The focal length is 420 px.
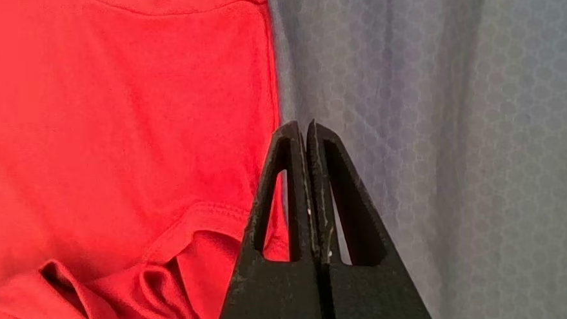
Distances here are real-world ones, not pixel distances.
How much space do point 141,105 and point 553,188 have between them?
8.30 inches

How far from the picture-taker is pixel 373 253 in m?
0.09

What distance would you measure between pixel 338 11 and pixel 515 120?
10.1 centimetres

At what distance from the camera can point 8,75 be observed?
0.784 ft

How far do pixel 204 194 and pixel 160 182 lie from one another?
0.03 metres

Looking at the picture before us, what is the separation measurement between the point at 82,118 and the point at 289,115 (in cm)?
12.1

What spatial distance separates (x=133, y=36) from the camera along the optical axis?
0.22 m

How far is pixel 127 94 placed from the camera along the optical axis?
223mm

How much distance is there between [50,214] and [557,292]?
10.82 inches

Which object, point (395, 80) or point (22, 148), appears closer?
point (395, 80)

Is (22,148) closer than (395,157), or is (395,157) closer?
(395,157)

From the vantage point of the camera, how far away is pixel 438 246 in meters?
0.20

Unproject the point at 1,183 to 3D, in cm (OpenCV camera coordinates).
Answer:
(-17.5, 1.5, 25.0)

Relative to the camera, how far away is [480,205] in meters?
0.21

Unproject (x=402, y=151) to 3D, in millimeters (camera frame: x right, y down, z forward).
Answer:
(55, -4, 195)

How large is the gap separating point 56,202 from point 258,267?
8.15 inches

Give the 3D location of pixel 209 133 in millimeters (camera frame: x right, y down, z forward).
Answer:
(-39, -14, 217)

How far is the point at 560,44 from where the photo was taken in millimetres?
196

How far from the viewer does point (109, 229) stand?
0.772ft

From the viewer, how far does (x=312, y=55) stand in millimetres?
214
